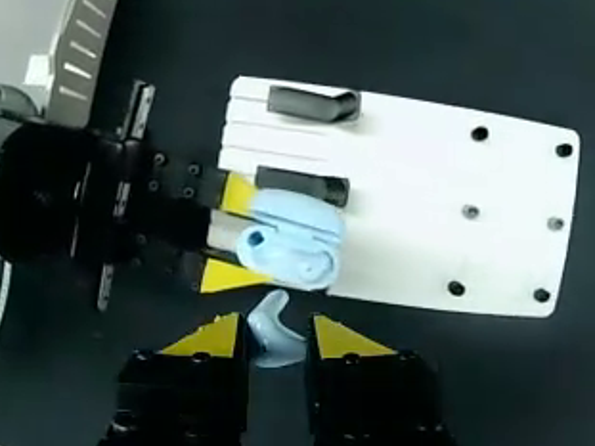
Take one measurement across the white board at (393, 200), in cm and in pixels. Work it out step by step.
Actual span ≈ 15.9 cm
Endpoints: (378, 302), (410, 99)
Span in the image = sqrt((410 - 378)^2 + (302 - 99)^2) = 206 px
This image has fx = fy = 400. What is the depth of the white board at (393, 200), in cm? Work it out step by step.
Depth = focal length * actual span / span in the image = 400 * 15.9 / 206 = 30.9 cm
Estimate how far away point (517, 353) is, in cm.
27.6
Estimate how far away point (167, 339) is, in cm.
32.9
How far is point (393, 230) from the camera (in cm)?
29.5
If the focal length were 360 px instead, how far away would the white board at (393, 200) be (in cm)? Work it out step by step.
Depth = focal length * actual span / span in the image = 360 * 15.9 / 206 = 27.8 cm
